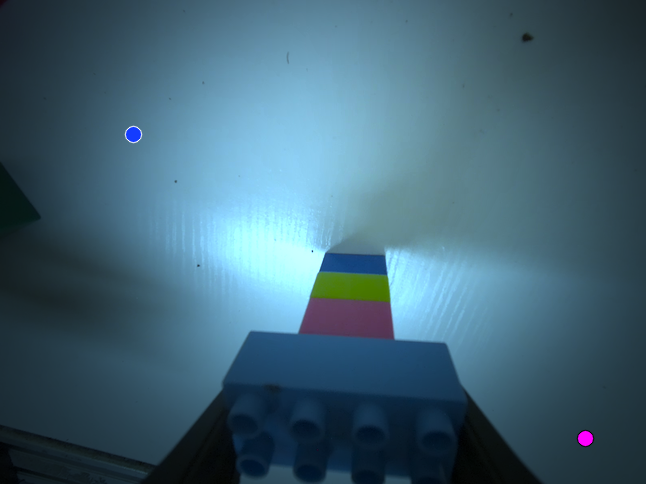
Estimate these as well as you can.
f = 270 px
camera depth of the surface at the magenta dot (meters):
0.164
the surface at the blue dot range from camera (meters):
0.131
